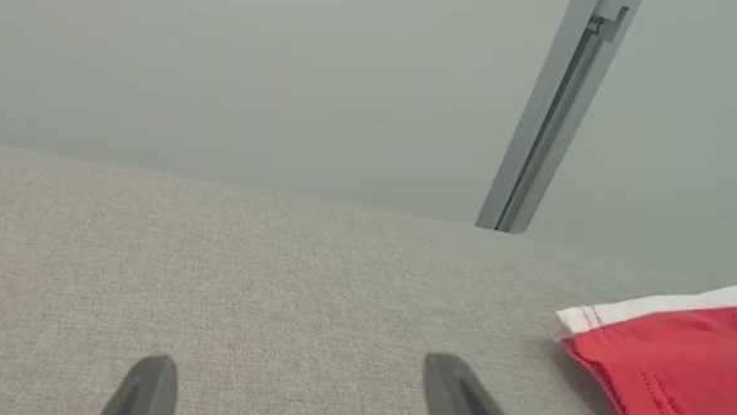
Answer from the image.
Between the slanted metal post at <591, 36> and point <202, 217>, how far is it?
A: 433.9 cm
B: 104.6 cm
C: 213.1 cm
D: 51.4 cm
-> D: 51.4 cm
Depth to point <246, 45>, please.
A: 62.4 cm
B: 39.8 cm
C: 97.9 cm
-> A: 62.4 cm
Distance, point <293, 80> to point <519, 108>?
A: 52.8 cm
B: 24.4 cm
C: 11.2 cm
-> B: 24.4 cm
depth of the slanted metal post at <591, 36>
A: 70.2 cm
B: 34.9 cm
-> A: 70.2 cm
Tell me if point <519, 108> is beyond 120 cm from the camera.
A: Yes
B: No
-> B: No
What's the 3D distance point <246, 45> to point <674, 184>?
A: 98.4 cm
B: 52.5 cm
-> B: 52.5 cm
